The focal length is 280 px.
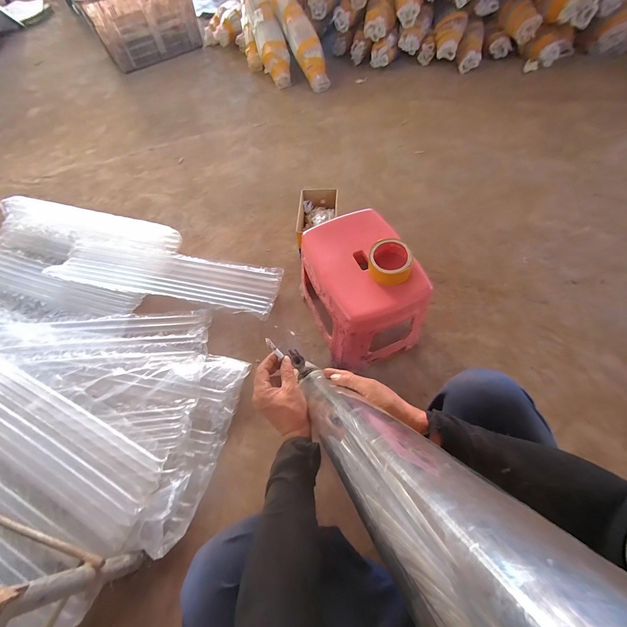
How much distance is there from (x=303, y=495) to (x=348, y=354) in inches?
15.06

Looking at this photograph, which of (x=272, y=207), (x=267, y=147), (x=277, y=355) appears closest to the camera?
(x=277, y=355)

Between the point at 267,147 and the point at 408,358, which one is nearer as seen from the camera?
the point at 408,358

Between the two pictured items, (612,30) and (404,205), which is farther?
(612,30)

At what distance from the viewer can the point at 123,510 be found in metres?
0.60

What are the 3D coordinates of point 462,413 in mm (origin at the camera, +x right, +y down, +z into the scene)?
(204, 137, 389)

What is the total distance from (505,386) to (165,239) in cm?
108.6

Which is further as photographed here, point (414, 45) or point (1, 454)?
point (414, 45)

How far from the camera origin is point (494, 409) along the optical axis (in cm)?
36.5

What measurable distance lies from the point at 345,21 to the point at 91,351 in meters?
2.34

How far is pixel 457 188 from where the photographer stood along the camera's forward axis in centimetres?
110.0

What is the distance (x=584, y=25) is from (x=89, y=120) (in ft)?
9.14

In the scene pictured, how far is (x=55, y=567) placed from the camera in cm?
58.7

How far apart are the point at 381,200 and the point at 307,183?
1.099 ft

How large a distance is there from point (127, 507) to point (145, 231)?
2.819 feet

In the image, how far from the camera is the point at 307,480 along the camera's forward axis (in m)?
0.35

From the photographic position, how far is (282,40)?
5.901 ft

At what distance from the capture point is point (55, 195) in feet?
4.35

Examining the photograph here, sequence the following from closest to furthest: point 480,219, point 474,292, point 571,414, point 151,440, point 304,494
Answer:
point 304,494 → point 151,440 → point 571,414 → point 474,292 → point 480,219

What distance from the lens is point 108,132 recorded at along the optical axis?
1.66 m

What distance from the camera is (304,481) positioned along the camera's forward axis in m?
0.35

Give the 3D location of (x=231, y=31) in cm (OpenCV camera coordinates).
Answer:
(-59.4, -204.2, 205.6)

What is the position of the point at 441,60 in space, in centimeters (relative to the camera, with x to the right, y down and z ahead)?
(74.6, -147.1, 165.2)
